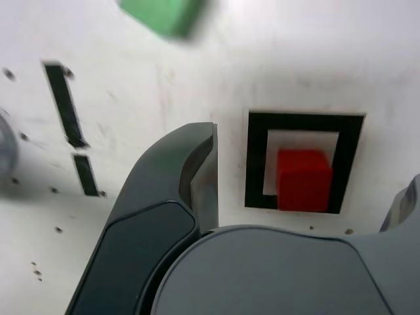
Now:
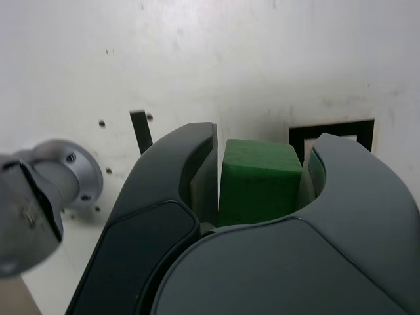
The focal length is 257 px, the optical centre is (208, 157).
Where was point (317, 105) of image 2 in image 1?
[291, 86]
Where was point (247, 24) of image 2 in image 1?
out of view
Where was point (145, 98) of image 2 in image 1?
[62, 46]
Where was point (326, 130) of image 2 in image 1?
[298, 121]
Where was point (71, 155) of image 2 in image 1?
out of view
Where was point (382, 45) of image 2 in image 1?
out of view
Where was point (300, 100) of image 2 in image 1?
[268, 75]
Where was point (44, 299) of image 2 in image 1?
out of view
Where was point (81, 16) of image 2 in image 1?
out of view
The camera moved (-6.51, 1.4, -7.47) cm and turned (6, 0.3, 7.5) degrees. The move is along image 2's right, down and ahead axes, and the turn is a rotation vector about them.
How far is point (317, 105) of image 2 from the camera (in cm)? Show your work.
In image 1: (291, 86)
Lens distortion: small
Without the rotation = (291, 86) rotated by (-6, -0.3, -7.5) degrees = (279, 105)
Shift in x = 279 - 317 = -38 px
Pixels from centre = 279 - 208 = 71 px
Depth = (focal length * move right - pixels from centre * move ahead) / shift = (257 * (-6.51) - 71 * (-7.47)) / (-38) = (-1673.07 - (-530.37)) / (-38) = -1142.7 / (-38) = 30.1 cm
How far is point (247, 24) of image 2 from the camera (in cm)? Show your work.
In image 1: out of view, so can't triangulate
Depth by eye: about 26.6 cm
